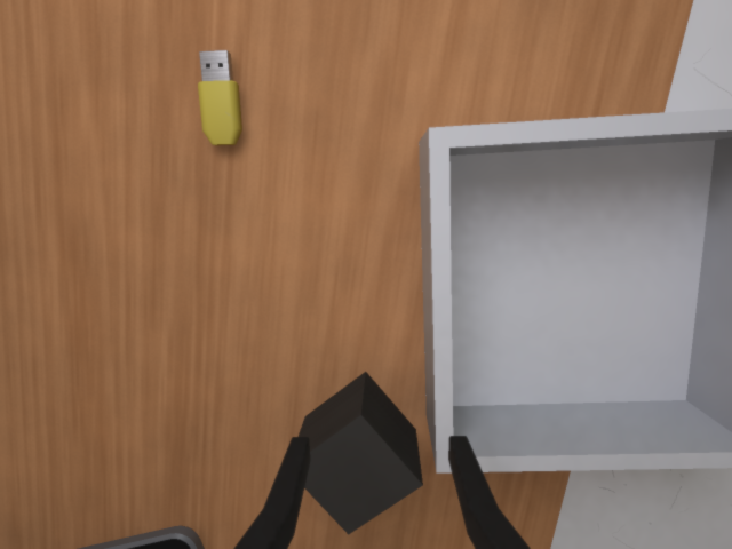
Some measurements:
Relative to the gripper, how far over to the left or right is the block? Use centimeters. left: 0.7
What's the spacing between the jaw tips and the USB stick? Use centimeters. 15.1
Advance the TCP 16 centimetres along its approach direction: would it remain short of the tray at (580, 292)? No.
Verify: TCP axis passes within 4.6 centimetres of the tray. No.
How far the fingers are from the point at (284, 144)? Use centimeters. 13.1
